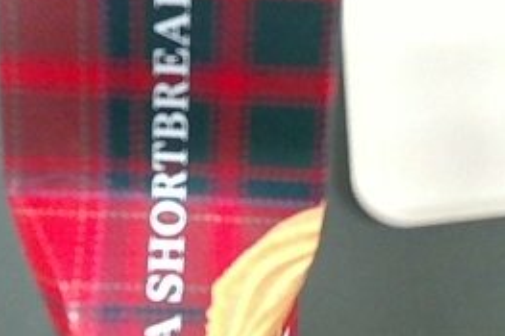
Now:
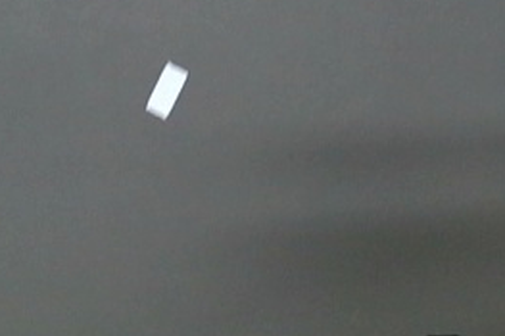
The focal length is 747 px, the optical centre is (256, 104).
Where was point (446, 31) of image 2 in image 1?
hidden
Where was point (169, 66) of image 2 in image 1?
out of view
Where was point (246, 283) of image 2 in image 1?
out of view
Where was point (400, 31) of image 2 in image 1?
hidden
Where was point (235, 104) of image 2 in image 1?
out of view
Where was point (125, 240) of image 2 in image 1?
out of view
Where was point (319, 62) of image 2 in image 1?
out of view
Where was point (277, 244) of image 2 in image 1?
out of view
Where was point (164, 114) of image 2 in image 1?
out of view
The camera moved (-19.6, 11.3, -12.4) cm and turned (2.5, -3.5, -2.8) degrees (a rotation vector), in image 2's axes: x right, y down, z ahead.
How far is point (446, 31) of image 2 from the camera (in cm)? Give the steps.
Same point in image 1: hidden, so can't triangulate
Depth by eye ≈ 54.9 cm
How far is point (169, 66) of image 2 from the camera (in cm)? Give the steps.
Same point in image 1: out of view, so can't triangulate
Depth by eye ≈ 55.1 cm
